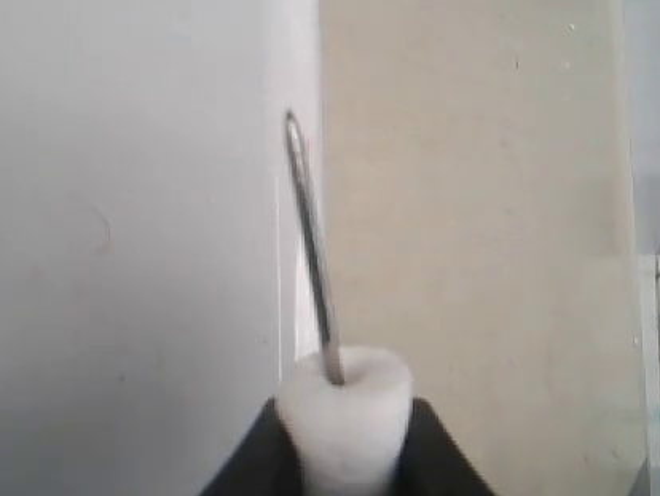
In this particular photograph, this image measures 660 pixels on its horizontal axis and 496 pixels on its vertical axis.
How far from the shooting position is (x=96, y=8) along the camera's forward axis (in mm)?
202

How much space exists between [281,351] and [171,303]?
54 millimetres

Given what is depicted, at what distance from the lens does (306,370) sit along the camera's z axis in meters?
0.110

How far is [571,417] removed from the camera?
58.0 cm

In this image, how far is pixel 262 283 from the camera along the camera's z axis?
25.2 centimetres

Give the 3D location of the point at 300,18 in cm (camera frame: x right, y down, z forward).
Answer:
(-1.1, -8.3, 28.3)

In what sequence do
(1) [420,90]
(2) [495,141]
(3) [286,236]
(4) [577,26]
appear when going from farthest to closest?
1. (4) [577,26]
2. (2) [495,141]
3. (1) [420,90]
4. (3) [286,236]

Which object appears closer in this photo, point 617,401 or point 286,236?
point 286,236

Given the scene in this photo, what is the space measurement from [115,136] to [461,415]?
253 mm

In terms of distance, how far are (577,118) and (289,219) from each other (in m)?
0.442

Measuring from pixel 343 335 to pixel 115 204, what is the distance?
120 mm

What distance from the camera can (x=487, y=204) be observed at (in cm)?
44.6

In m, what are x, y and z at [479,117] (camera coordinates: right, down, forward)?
(0.084, -0.074, 0.442)

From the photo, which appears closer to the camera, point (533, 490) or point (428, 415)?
point (428, 415)

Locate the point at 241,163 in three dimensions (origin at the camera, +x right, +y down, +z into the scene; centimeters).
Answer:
(-2.8, -2.7, 24.7)

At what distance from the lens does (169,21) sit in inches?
8.83

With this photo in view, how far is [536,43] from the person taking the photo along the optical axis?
1.800 ft

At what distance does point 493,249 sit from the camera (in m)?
0.451

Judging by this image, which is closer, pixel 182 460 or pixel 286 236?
pixel 182 460

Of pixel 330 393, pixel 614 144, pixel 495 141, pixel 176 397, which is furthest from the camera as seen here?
pixel 614 144

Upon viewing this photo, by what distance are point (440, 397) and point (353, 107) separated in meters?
0.147

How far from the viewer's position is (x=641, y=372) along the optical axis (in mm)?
819

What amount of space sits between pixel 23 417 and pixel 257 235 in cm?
9.8
